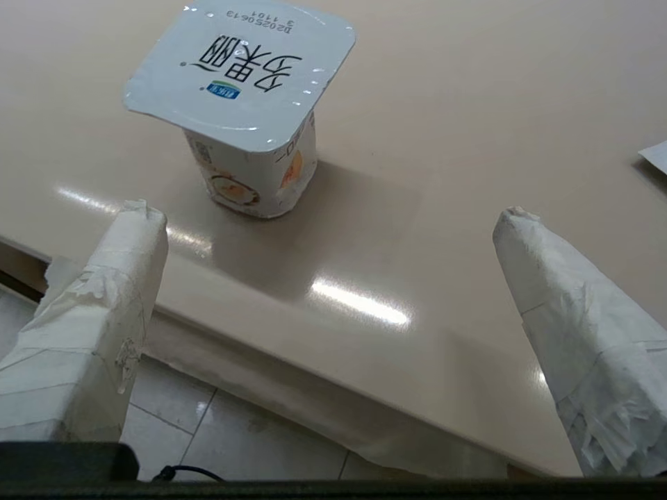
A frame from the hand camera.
1. How much more remote from the camera is the spot at 299,244 than the cup at 247,104?
Approximately 4.4 cm.
2. how far away is the spot at 531,120 from the camera in this shot
Approximately 20.9 cm.
3. Distance from camera to the spot at 118,302: does it exceed 5 cm?
Yes.
4. What's the spatial distance between the cup at 247,104 and the spot at 204,212?
Approximately 6.6 cm.
5. Which is more close to camera, the spot at 651,130 or the spot at 221,54?
The spot at 221,54.
